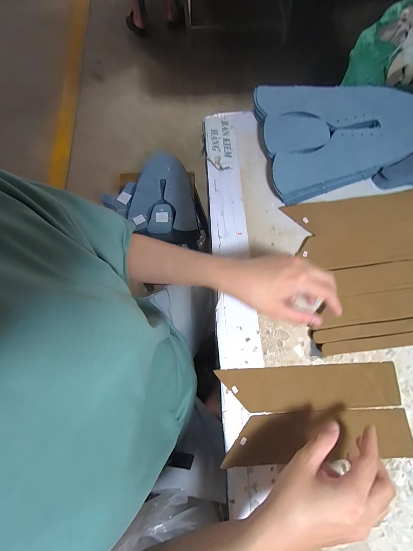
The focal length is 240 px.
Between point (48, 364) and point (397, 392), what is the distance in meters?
0.389

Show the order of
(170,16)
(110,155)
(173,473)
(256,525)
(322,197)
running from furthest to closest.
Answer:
(170,16), (110,155), (173,473), (322,197), (256,525)

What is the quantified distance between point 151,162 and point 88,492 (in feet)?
2.790

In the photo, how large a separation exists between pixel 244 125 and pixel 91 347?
44.7 centimetres

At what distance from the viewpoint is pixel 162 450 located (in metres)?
0.254

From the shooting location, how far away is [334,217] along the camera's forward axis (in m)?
0.359

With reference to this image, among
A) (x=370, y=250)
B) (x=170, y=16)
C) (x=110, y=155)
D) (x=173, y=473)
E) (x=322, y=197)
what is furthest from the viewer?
(x=170, y=16)

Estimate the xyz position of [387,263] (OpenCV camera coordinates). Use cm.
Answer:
(26.6, -1.7, 32.8)

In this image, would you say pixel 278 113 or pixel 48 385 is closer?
pixel 48 385

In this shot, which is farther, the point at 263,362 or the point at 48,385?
the point at 263,362

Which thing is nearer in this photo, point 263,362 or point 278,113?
point 263,362

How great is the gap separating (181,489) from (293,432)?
12.26 inches

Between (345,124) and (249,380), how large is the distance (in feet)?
1.445

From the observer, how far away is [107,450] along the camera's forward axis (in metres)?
0.182

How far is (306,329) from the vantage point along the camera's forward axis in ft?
1.063

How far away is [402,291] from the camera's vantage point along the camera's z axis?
31.6cm

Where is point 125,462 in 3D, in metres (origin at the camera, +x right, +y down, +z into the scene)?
(-0.065, 0.154, 0.192)

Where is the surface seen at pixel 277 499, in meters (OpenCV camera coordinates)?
(0.065, 0.202, 0.201)

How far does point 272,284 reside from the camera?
0.244 m

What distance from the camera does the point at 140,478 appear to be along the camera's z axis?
20.2 centimetres

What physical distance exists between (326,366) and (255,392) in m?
0.104

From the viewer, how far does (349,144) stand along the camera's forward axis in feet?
1.251

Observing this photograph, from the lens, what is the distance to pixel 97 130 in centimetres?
159.4
